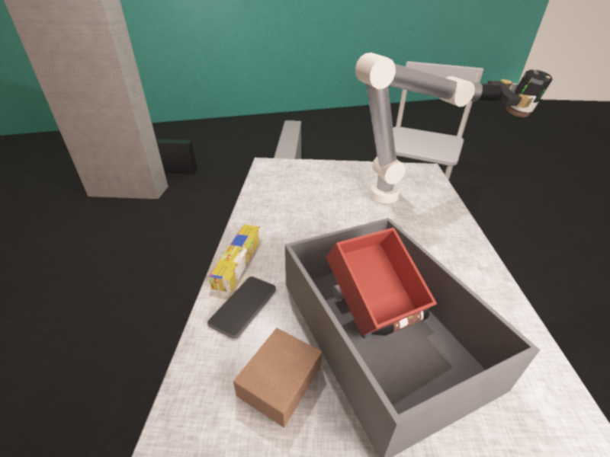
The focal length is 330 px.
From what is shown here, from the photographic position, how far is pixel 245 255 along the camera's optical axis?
0.782m

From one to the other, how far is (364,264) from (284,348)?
224 mm

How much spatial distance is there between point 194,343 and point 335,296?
29.3 centimetres

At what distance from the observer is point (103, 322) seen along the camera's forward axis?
142.3 cm

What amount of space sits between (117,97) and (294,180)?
1.374m

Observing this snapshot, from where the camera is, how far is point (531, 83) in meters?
0.995

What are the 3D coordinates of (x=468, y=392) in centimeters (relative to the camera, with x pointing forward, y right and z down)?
(45.3, 22.6, 22.7)

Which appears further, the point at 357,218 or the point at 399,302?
the point at 357,218

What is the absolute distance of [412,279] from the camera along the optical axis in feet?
2.046

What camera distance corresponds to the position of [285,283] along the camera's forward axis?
754 mm

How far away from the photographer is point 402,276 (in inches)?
25.43

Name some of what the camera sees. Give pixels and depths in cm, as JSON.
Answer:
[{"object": "bin", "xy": [378, 280], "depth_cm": 64.4}, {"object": "jar", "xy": [531, 87], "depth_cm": 100.1}, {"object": "phone", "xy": [242, 307], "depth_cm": 68.5}, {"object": "box", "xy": [235, 259], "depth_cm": 75.9}]

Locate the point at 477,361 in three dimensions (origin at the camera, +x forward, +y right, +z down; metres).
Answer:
(0.598, 0.315, 0.242)

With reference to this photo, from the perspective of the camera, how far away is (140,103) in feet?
6.519

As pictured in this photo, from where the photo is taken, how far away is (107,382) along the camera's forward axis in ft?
3.959

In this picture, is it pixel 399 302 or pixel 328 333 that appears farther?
pixel 399 302

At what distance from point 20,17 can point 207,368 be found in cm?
211.9

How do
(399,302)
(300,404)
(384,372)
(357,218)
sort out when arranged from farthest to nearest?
(357,218)
(399,302)
(384,372)
(300,404)
